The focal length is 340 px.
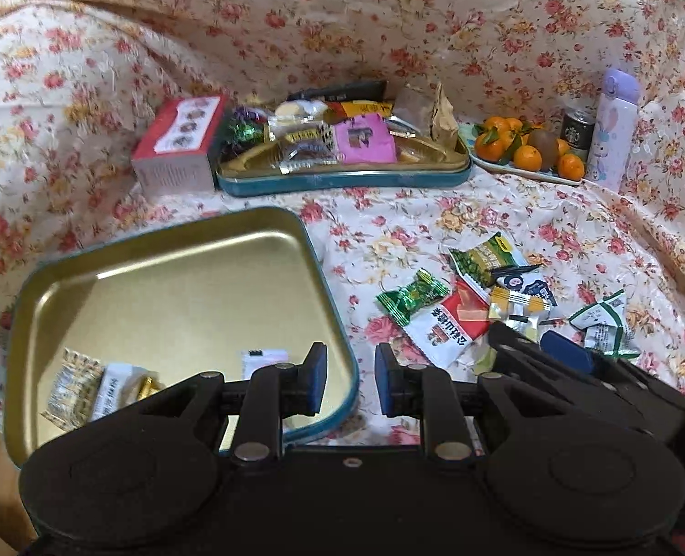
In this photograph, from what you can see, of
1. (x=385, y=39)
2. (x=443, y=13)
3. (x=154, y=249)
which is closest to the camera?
(x=154, y=249)

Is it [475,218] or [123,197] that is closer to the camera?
[475,218]

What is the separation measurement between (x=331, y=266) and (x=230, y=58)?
36.0 cm

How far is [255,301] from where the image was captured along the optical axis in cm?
28.3

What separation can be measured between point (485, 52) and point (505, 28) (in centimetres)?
5.1

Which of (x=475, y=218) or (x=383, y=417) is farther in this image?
(x=475, y=218)

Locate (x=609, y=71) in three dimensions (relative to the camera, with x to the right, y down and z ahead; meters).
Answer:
(0.375, -0.292, 0.300)

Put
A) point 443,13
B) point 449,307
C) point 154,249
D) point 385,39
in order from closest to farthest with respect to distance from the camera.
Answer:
point 449,307, point 154,249, point 443,13, point 385,39

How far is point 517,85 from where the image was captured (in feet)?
1.32

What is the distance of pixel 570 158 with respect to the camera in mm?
381

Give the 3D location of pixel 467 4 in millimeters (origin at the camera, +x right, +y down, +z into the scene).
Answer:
(155, -346, 306)

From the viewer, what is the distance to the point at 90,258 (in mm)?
272

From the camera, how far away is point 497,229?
0.34 meters

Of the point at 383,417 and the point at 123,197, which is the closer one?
the point at 383,417

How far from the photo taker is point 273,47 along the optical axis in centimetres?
39.2

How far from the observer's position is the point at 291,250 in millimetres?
315

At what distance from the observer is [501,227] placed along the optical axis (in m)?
0.34

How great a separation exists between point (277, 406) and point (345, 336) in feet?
0.48

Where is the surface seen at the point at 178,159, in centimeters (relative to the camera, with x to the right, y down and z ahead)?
(-18.4, -13.1, 33.4)

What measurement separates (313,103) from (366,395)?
368mm

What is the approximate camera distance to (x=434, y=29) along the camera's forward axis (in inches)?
13.76

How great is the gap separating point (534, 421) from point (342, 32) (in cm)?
46.5

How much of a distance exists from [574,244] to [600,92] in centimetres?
26.2
